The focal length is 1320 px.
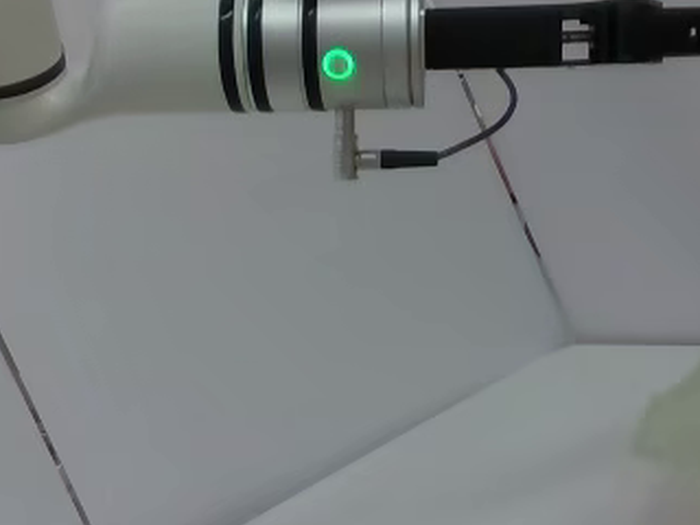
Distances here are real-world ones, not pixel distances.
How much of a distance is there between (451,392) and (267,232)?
19.5 cm

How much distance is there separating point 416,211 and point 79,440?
0.311m

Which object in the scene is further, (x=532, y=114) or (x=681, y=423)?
(x=532, y=114)

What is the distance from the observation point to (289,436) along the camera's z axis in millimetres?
990

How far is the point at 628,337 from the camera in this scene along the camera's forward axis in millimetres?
1006

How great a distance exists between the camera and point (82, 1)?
94.2 cm

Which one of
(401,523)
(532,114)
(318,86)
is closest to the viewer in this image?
(318,86)

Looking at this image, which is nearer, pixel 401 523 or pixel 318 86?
pixel 318 86

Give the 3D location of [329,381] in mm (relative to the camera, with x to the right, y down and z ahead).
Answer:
(-16, 90, 1003)

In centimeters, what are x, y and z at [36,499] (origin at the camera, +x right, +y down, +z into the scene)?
(-21.6, 16.4, 91.8)

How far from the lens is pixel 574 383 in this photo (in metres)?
0.964

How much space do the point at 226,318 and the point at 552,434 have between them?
256 millimetres

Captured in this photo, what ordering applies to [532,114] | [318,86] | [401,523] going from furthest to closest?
[532,114]
[401,523]
[318,86]

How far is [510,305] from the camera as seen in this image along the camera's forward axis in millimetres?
1062

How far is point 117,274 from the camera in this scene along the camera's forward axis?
945mm

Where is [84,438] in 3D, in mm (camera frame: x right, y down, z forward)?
(-186, 124, 932)

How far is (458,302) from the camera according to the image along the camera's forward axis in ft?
3.432

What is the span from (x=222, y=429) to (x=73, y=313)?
0.138m

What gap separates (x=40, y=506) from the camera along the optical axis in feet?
3.013

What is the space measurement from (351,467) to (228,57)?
19.91 inches

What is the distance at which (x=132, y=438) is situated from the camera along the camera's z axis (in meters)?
0.945

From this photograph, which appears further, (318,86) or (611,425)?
(611,425)

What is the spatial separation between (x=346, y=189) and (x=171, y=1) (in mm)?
465
